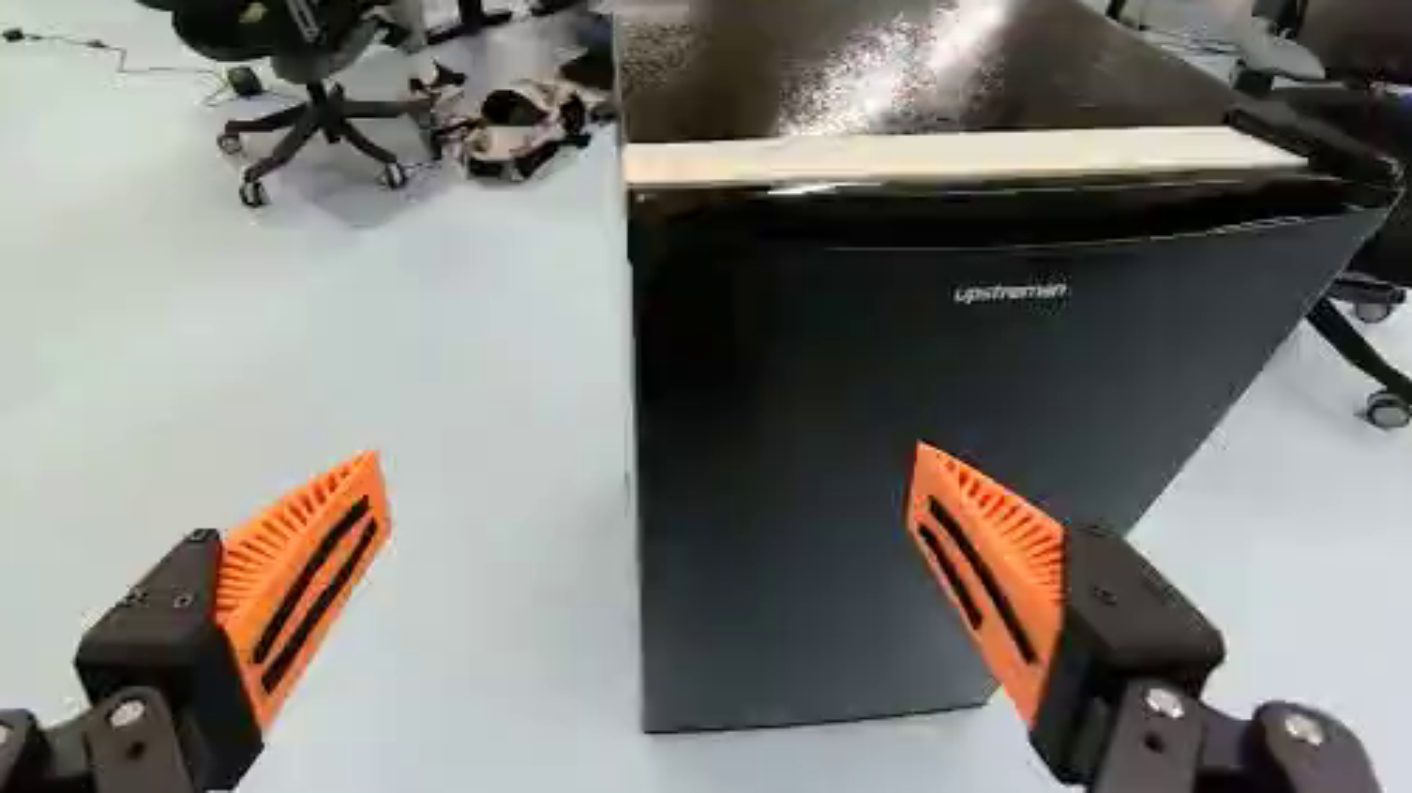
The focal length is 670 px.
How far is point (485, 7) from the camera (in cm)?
338.7
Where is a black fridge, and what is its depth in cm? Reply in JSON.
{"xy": [974, 223], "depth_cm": 39.4}
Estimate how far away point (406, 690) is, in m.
0.92
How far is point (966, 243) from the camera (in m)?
0.39
